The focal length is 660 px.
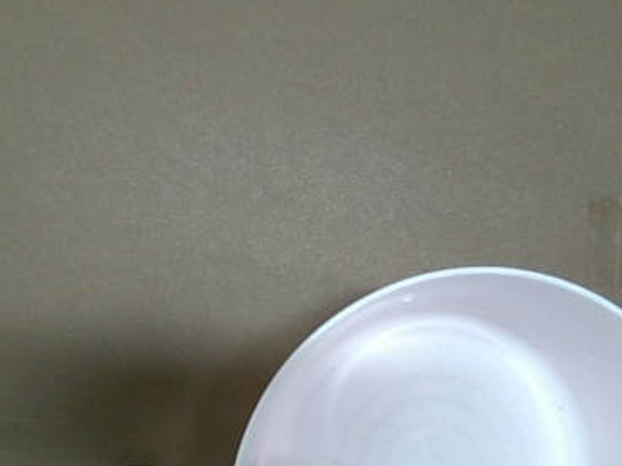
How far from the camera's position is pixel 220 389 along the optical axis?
18.9 cm

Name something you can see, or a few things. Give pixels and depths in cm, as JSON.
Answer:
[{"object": "pink bowl", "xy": [494, 455], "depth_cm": 19.5}]

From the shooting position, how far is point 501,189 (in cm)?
20.3

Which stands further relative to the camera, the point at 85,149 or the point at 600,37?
the point at 600,37

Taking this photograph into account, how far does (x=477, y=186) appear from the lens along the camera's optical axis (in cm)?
20.2

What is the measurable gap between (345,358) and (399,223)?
43 millimetres

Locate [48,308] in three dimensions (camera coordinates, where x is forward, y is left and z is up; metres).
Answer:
(0.184, 0.076, -0.022)

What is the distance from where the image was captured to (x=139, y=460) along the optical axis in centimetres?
18.4

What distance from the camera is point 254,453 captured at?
0.169 metres

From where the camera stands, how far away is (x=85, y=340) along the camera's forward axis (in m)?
0.185

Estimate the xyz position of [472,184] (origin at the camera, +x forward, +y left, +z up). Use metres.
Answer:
(0.202, -0.048, 0.014)

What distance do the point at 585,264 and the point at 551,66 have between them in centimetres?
6.1

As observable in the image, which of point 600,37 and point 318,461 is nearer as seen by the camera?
point 318,461

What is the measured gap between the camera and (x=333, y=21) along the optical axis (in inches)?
7.89

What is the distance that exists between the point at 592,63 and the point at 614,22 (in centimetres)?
1.5

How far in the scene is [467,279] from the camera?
164mm

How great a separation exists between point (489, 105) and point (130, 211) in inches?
4.42
